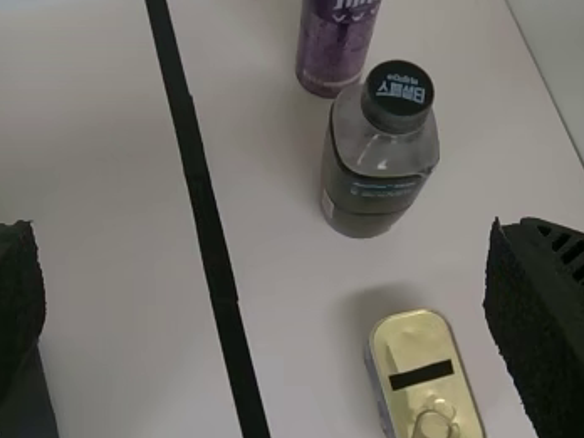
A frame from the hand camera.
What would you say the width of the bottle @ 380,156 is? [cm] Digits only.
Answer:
7.0
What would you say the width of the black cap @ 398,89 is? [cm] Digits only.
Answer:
3.8
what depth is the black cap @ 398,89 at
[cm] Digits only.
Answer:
36.7
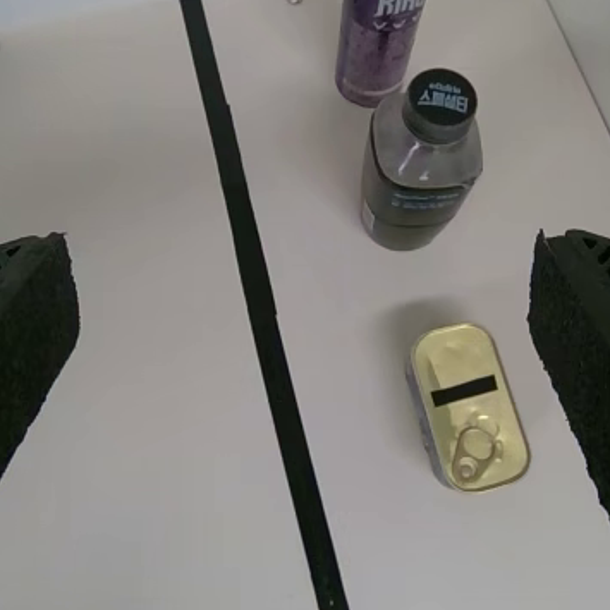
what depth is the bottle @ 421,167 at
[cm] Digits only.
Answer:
39.1
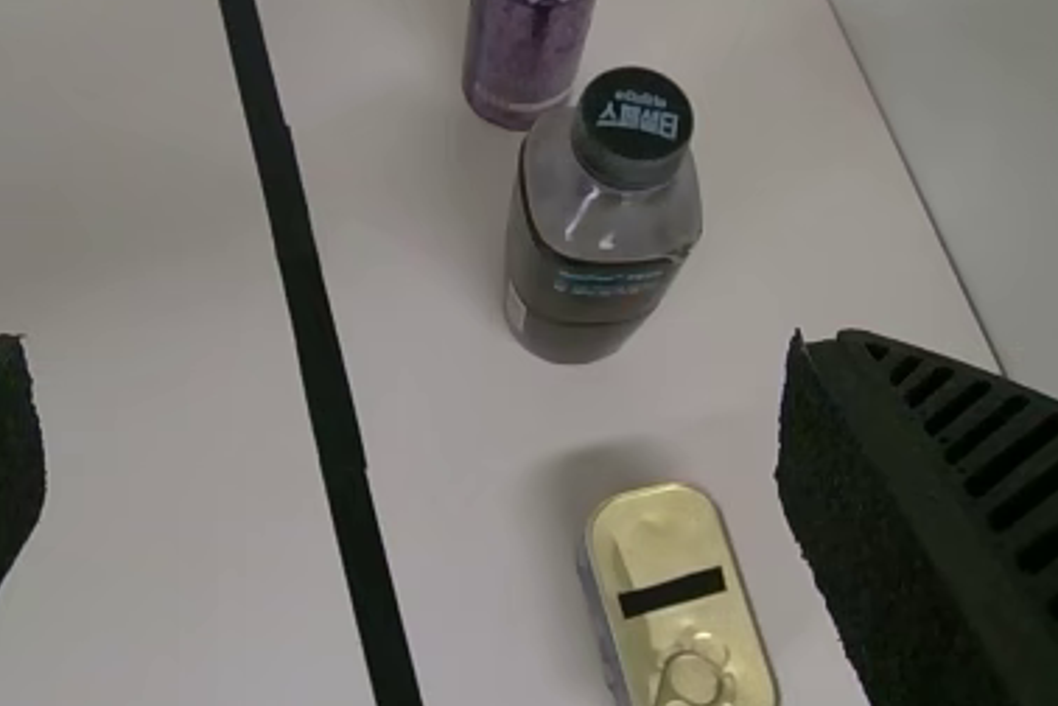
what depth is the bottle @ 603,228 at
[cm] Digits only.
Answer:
39.1
